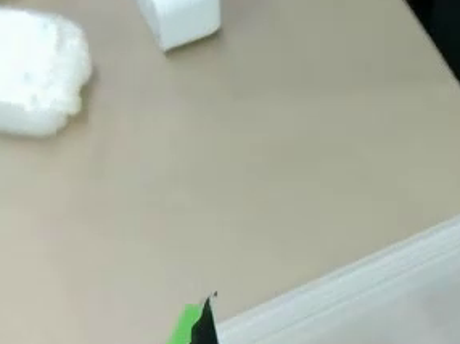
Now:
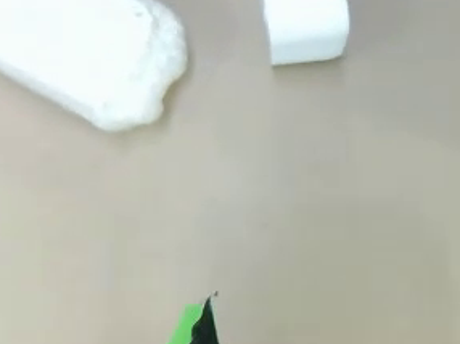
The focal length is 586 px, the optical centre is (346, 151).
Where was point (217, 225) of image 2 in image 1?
[154, 193]
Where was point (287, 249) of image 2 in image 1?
[221, 195]
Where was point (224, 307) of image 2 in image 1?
[180, 263]
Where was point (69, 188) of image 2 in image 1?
[13, 202]
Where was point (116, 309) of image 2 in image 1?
[80, 297]
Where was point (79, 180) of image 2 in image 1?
[20, 193]
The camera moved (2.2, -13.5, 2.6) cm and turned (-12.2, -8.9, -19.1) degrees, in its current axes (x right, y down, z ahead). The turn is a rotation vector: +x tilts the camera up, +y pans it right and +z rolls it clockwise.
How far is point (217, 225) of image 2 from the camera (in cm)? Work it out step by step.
In image 1: (154, 193)
Lens distortion: too large to triangulate
Depth: about 36.6 cm
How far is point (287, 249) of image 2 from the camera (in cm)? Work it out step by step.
In image 1: (221, 195)
Lens distortion: small
Without the rotation = (221, 195) rotated by (12.2, 8.9, 19.1) degrees = (325, 44)
Parallax in y = 44 - 249 = -205 px
Pixels from centre = 44 - 151 = -107 px
Depth = (focal length * move down - pixels from centre * move ahead) / parallax = (586 * (-13.5) - (-107) * 2.6) / (-205) = (-7911 - (-278.2)) / (-205) = -7632.8 / (-205) = 37.2 cm
